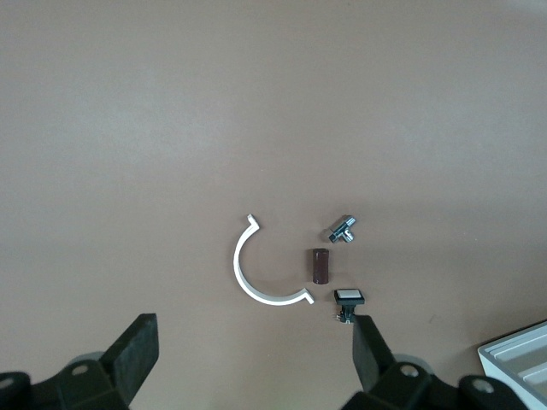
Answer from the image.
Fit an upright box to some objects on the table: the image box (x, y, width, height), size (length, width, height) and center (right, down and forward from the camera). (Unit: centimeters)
- metal pipe fitting: [328, 215, 28, 28]; [4.7, 4.4, 1.8]; [12.5, 4.4, 60.5] cm
- dark brown cylinder: [312, 249, 17, 35]; [6.2, 2.7, 2.2]; [8.5, 11.0, 61.0] cm
- white curved plastic handle: [233, 214, 82, 92]; [19.5, 9.2, 2.1]; [-1.7, 12.4, 60.9] cm

